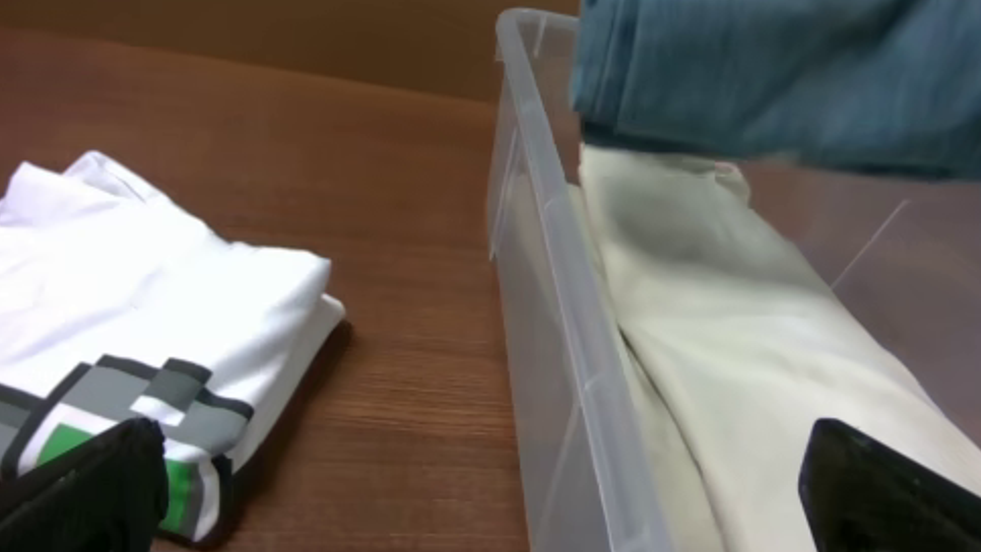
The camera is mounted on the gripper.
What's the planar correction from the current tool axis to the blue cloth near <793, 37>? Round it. Right by 5 inches, up by 1 inch
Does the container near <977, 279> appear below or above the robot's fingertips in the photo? Above
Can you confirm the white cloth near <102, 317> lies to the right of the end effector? No
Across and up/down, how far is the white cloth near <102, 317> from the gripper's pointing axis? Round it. Left by 6 inches, down by 3 inches
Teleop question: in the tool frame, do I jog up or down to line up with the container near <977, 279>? Down
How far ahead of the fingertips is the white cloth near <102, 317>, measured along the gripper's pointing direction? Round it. Approximately 6 inches
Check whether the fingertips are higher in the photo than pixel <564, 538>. Yes
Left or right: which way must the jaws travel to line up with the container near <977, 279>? Right
